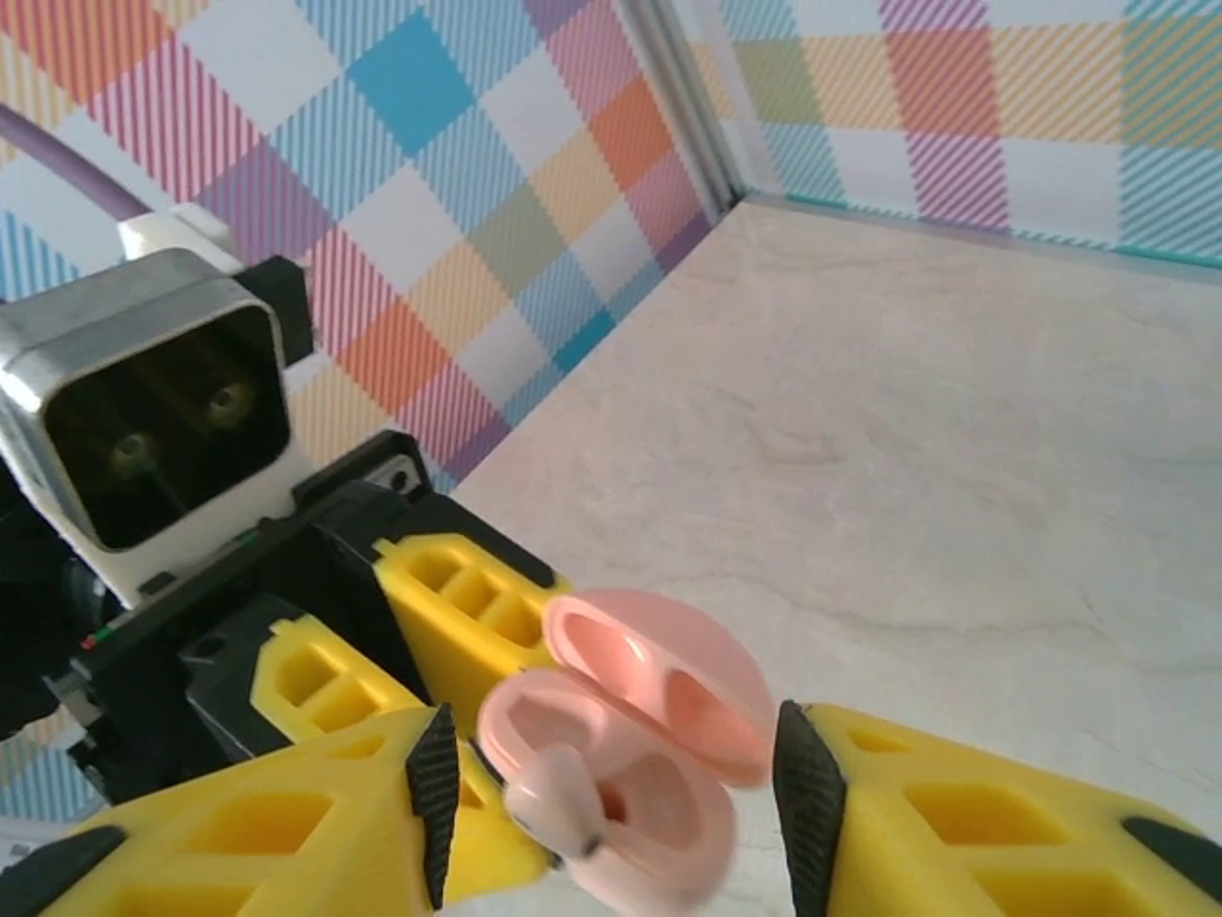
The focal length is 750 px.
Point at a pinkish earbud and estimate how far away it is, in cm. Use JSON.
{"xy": [554, 801], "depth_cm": 11.5}
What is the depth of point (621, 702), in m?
0.132
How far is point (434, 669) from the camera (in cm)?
16.6
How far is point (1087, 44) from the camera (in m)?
0.490
